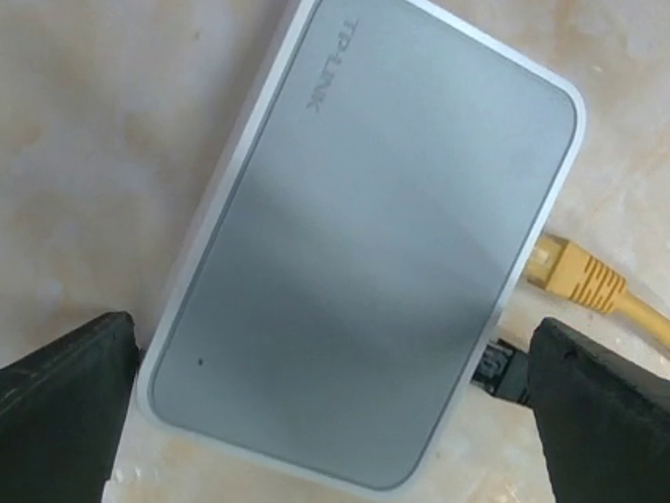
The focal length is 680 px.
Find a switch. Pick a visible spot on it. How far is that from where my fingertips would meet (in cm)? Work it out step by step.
Where the fingertips would meet: at (325, 337), depth: about 14.9 cm
Switch: at (379, 265), depth: about 14.5 cm
Forward = object depth - fingertip depth = 14.5 - 14.9 = -0.4 cm
Right of the fingertips: about 1.1 cm
Down from the fingertips: about -1.6 cm
Total distance = sqrt(forward^2 + right^2 + down^2) = sqrt((-0.4)^2 + 1.1^2 + (-1.6)^2) = 2.0 cm
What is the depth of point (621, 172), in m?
0.180
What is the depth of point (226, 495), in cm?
17.1
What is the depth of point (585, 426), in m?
0.116
